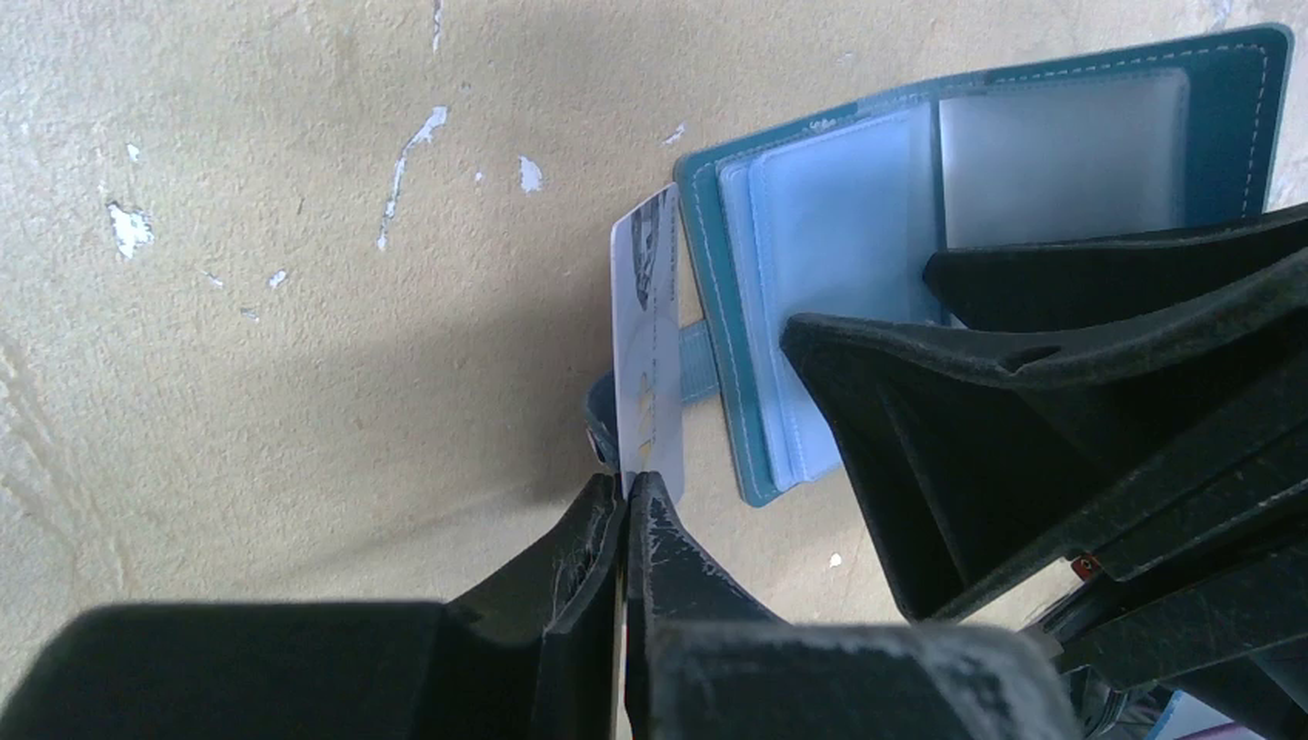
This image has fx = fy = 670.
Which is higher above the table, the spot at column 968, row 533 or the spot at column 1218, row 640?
The spot at column 1218, row 640.
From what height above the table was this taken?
~142 mm.
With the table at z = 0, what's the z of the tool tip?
~23 mm.
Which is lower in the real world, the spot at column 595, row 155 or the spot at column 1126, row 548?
The spot at column 595, row 155.
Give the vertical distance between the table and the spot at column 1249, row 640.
~117 mm.
